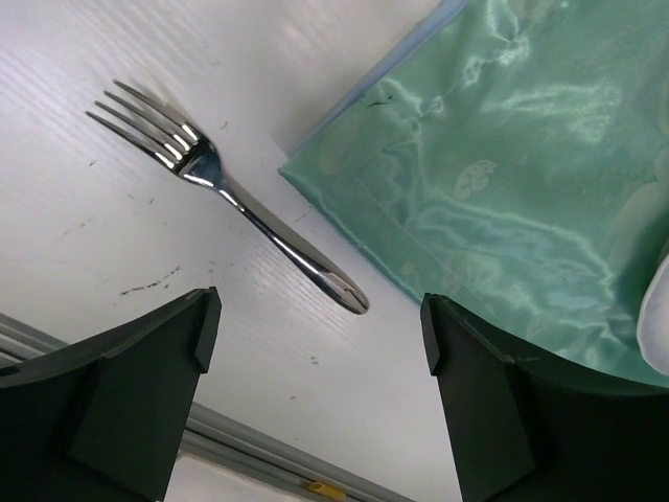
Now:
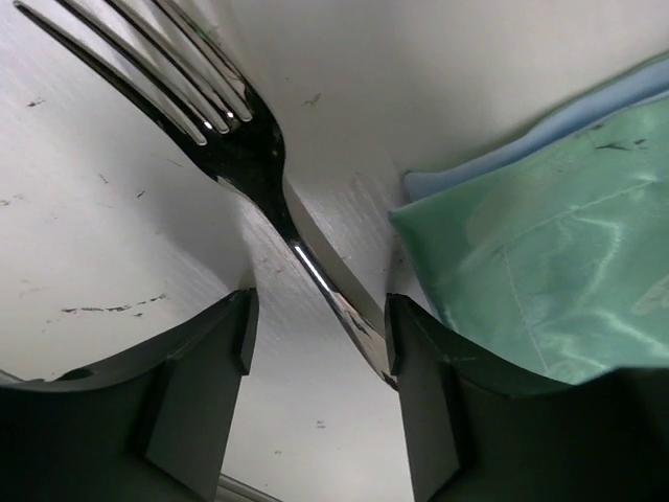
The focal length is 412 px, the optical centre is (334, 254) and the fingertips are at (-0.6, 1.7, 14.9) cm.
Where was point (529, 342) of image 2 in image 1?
[412, 241]
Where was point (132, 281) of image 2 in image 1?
[158, 262]
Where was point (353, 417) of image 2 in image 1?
[336, 348]
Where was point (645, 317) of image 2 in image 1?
[469, 198]
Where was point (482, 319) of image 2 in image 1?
[368, 228]
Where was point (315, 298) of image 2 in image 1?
[271, 247]
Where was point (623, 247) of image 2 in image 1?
[428, 159]
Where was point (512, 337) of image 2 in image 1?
[398, 241]
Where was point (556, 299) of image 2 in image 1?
[412, 206]
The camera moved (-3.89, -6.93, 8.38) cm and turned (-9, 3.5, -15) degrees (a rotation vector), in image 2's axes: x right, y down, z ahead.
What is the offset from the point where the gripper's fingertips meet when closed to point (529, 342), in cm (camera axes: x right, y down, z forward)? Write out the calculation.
Match in image 1: (412, 241)
Lens distortion: small
With the camera's turn undone = (412, 241) rotated by (9, -3.5, 15) degrees = (396, 194)
Shift in y = 194 - 342 = -148 px
Pixels from centre = 194 - 254 = -60 px
Depth = (focal length * move down - pixels from centre * move ahead) / shift = (412 * (-6.93) - (-60) * 8.38) / (-148) = (-2855.16 - (-502.8)) / (-148) = -2352.36 / (-148) = 15.9 cm
Right of the camera = (x - centre x) * depth / focal length = (529 - 334) * 15.9 / 412 = 7.5 cm
Down from the camera = (y - centre y) * depth / focal length = (342 - 254) * 15.9 / 412 = 3.4 cm
Offset = (right, down, depth) - fingertips = (7.5, 3.4, 15.9) - (-0.6, 1.7, 14.9) = (8.1, 1.7, 1.0) cm
Is that point where the fingertips would close? no
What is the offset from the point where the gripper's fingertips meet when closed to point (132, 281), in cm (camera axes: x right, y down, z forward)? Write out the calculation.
Match in image 1: (158, 262)
Lens distortion: small
With the camera's turn undone = (158, 262) rotated by (9, -3.5, 15) degrees = (137, 145)
Shift in y = 145 - 281 = -136 px
Pixels from centre = 145 - 254 = -109 px
Depth = (focal length * move down - pixels from centre * move ahead) / shift = (412 * (-6.93) - (-109) * 8.38) / (-136) = (-2855.16 - (-913.42)) / (-136) = -1941.74 / (-136) = 14.3 cm
Right of the camera = (x - centre x) * depth / focal length = (132 - 334) * 14.3 / 412 = -7.0 cm
Down from the camera = (y - centre y) * depth / focal length = (281 - 254) * 14.3 / 412 = 0.9 cm
Offset = (right, down, depth) - fingertips = (-7.0, 0.9, 14.3) - (-0.6, 1.7, 14.9) = (-6.4, -0.8, -0.6) cm
Is that point where the fingertips would close? no
